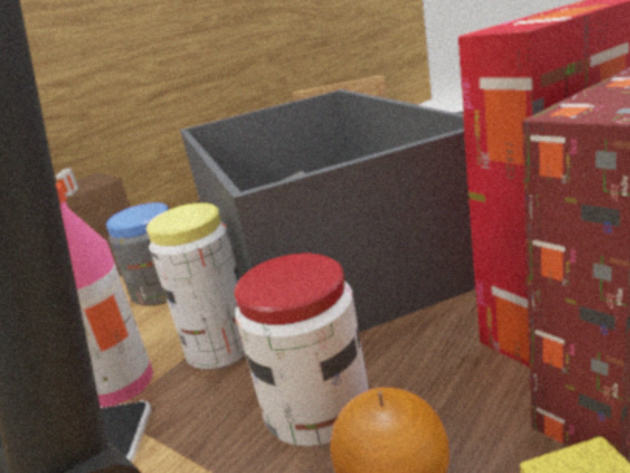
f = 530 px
Between the jar seen at (199, 283) and the box seen at (624, 244), how far is it, in m? Return JSON.
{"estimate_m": 0.326}
Ranking the spot at pixel (483, 207) and the box seen at (624, 244) by distance from the camera, which comes out farther? Return JSON.
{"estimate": "spot at pixel (483, 207)"}
Estimate depth: the spot at pixel (554, 317). Answer in m. Return JSON.
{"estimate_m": 0.332}
